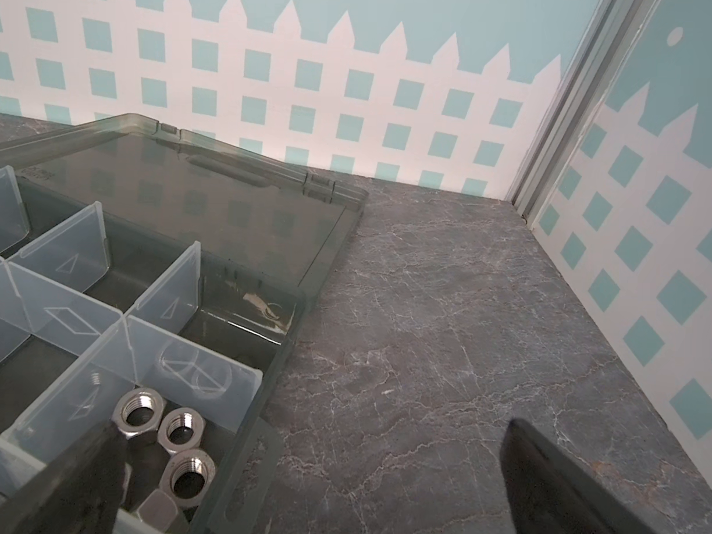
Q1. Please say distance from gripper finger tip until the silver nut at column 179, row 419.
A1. The silver nut at column 179, row 419 lies roughly 0.132 metres from the fingertips.

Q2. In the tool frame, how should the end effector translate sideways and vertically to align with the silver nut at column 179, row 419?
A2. To line the gripper up with the silver nut at column 179, row 419 in its own frame, it should move 0.066 metres left and 0.086 metres down.

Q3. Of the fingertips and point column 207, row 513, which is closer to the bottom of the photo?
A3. Point column 207, row 513 is closer to the bottom edge than the fingertips.

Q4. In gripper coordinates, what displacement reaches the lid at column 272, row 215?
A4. In the end effector's own frame, reaching the lid at column 272, row 215 takes a move of 0.033 metres left, 0.072 metres down and 0.275 metres forward.

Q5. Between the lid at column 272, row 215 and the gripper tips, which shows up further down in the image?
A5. The gripper tips are further down in the image.

